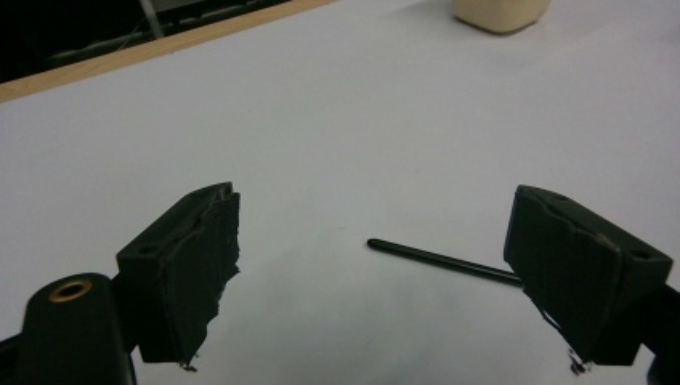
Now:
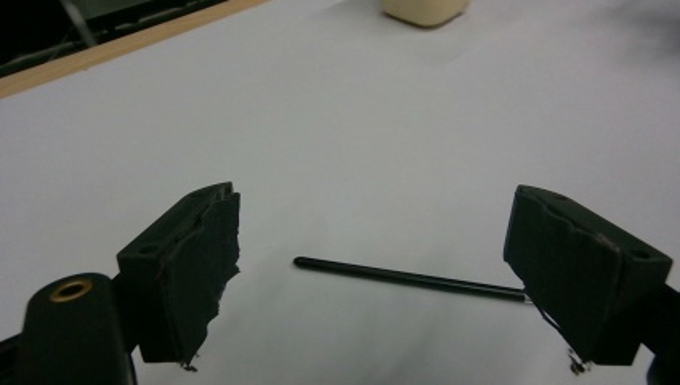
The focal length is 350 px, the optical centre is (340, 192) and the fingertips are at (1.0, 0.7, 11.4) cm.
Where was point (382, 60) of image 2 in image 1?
[452, 62]
